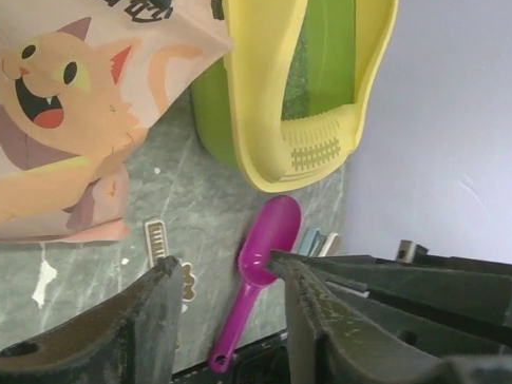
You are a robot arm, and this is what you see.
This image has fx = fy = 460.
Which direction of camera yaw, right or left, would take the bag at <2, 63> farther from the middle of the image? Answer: Right
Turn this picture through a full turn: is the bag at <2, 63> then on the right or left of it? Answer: Left
